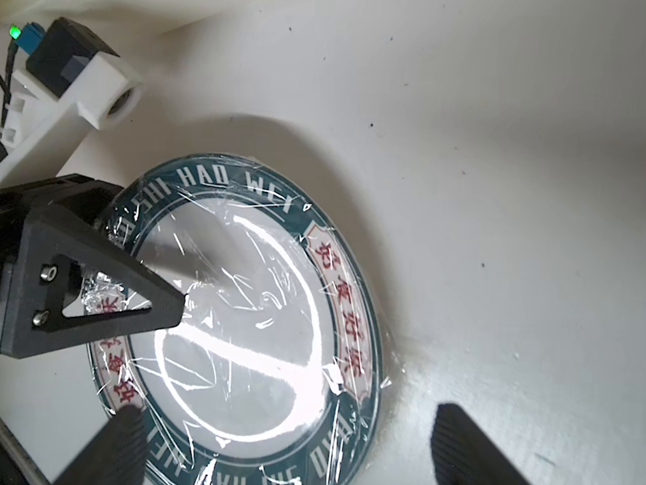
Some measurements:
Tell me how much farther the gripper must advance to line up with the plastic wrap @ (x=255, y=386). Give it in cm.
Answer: 9.8 cm
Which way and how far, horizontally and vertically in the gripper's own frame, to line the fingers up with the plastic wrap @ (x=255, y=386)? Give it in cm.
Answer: Left by 1.4 cm, then down by 10.2 cm
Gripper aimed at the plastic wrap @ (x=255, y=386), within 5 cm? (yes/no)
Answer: No
